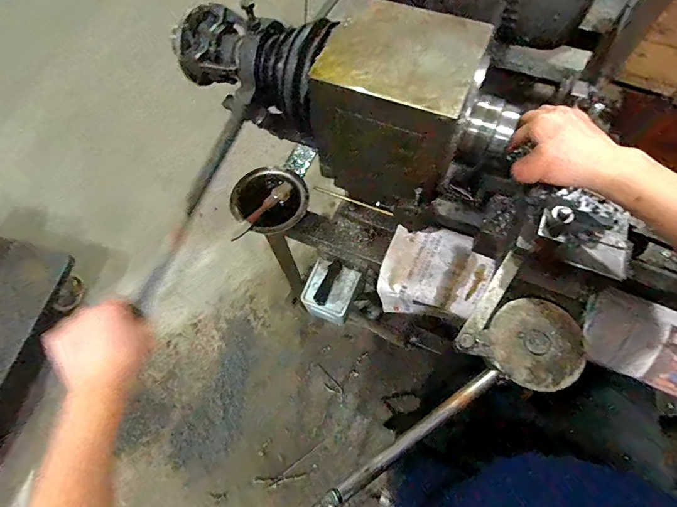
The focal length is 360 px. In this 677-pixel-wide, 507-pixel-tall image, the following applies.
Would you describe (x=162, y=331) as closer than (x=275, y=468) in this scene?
No

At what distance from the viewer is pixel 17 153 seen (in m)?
1.34

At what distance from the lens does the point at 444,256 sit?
60.4 centimetres

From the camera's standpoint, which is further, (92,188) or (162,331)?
(92,188)

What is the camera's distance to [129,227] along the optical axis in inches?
63.68

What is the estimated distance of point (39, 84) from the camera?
139.3 cm

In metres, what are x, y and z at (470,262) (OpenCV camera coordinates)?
(0.217, 0.015, 0.592)

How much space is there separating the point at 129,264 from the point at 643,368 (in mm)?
1742

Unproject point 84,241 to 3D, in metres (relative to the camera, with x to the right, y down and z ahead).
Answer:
(-1.081, -0.049, 1.528)

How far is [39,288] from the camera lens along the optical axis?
1.42 metres

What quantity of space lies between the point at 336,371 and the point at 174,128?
4.673 feet

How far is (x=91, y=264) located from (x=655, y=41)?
5.966 feet

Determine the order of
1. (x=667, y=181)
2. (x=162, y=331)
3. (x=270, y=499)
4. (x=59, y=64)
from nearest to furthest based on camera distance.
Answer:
(x=667, y=181) → (x=270, y=499) → (x=162, y=331) → (x=59, y=64)

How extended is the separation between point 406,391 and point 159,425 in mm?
844

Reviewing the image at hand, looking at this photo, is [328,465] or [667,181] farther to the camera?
[328,465]

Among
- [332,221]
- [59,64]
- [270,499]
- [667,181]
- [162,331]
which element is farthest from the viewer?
[59,64]

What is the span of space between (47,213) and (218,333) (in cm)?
86.5

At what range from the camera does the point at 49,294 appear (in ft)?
4.47

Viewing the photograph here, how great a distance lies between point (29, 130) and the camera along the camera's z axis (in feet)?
4.42

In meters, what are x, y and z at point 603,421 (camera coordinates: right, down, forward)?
(0.392, 0.249, 0.531)

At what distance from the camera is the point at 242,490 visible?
1.12 m

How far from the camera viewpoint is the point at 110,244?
1.55 metres

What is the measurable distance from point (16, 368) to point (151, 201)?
2.647 ft
